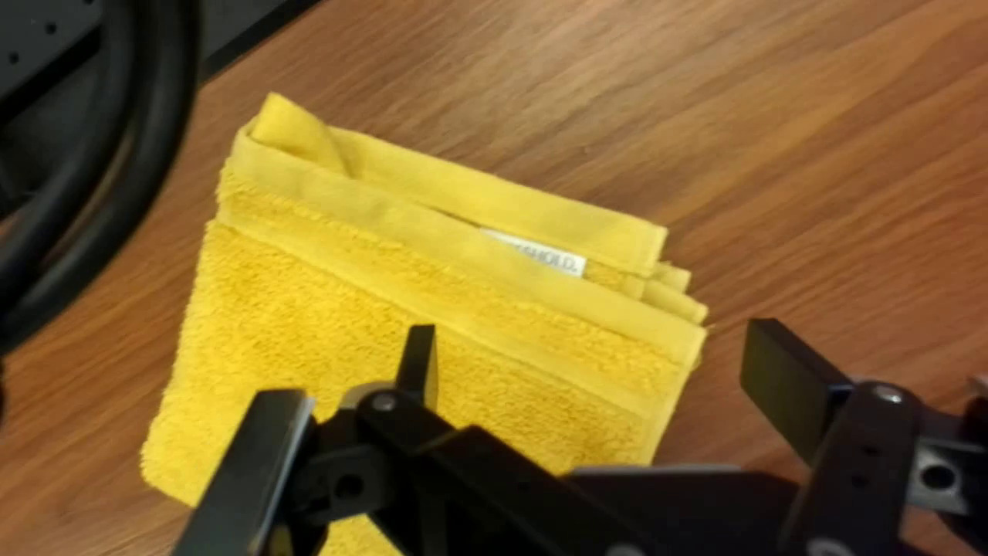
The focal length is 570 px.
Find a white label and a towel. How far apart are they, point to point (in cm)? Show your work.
White label: pixel (553, 257), depth ≈ 19.2 cm
Towel: pixel (358, 249), depth ≈ 19.7 cm
Offset across the image ≈ 6.8 cm
Depth offset = 19.7 - 19.2 = 0.5 cm
Straight-line distance = sqrt(offset across the image^2 + depth offset^2) = sqrt(6.8^2 + 0.5^2) = 6.8 cm
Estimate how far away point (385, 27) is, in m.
0.228
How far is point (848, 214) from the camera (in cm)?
21.4
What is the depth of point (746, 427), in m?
0.225
